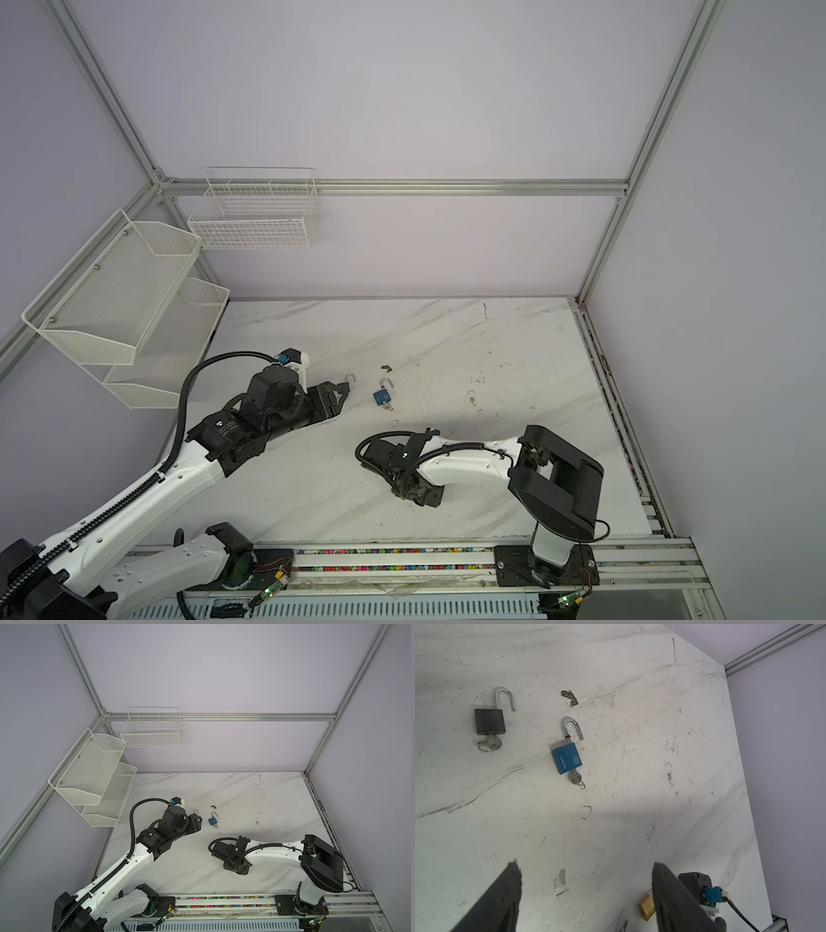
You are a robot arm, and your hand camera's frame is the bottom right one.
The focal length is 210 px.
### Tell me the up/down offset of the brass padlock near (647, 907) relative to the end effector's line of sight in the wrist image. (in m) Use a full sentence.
Measured in the wrist cam image, the brass padlock near (647, 907)'s vertical distance from the end effector's aim line is 0.251 metres down.

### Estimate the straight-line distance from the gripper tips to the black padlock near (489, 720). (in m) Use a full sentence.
The distance separating the black padlock near (489, 720) from the fingertips is 0.222 metres.

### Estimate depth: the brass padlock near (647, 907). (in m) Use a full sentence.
The brass padlock near (647, 907) is at a depth of 0.322 metres.

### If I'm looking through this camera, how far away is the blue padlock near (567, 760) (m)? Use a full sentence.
From the viewpoint of this photo, the blue padlock near (567, 760) is 0.299 metres away.

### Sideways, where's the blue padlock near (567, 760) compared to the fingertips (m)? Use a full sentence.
The lateral offset of the blue padlock near (567, 760) from the gripper fingertips is 0.028 metres left.

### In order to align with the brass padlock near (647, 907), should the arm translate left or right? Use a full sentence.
To reach the brass padlock near (647, 907), the hand has to go right.

